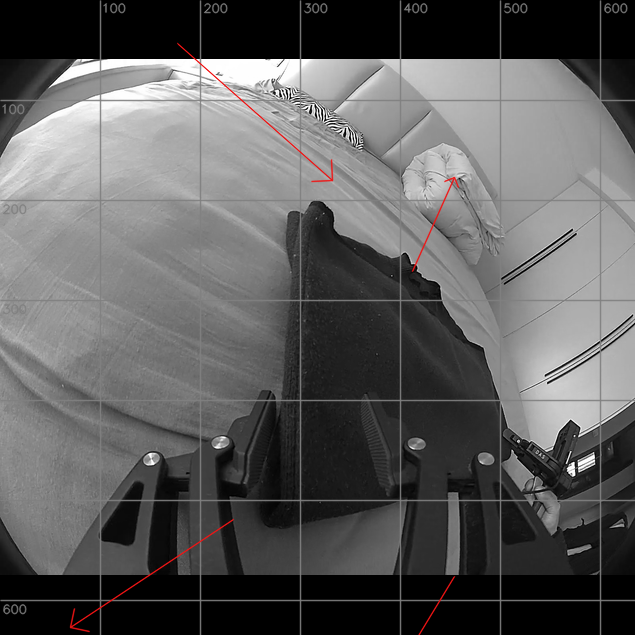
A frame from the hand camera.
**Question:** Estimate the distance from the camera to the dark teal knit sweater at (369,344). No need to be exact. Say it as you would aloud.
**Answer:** seventeen centimetres

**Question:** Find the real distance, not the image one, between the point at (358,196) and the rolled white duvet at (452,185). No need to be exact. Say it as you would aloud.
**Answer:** ninety centimetres

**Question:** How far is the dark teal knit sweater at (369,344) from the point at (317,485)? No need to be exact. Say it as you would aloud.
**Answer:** ten centimetres

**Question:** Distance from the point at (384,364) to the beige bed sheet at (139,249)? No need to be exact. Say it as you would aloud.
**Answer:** seventeen centimetres

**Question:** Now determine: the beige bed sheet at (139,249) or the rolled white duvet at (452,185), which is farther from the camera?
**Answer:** the rolled white duvet

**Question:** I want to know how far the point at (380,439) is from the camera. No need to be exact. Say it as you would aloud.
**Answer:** eight centimetres

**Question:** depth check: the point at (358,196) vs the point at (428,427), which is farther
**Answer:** the point at (358,196)

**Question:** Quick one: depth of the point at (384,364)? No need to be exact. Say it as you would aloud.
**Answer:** seventeen centimetres

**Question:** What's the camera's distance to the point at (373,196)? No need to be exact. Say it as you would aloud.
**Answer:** forty-nine centimetres

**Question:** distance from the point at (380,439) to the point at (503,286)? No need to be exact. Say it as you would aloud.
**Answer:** two hundred twenty-two centimetres

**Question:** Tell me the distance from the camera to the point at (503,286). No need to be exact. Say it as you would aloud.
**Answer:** one hundred sixty-one centimetres

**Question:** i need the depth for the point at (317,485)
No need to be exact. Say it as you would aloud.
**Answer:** ten centimetres

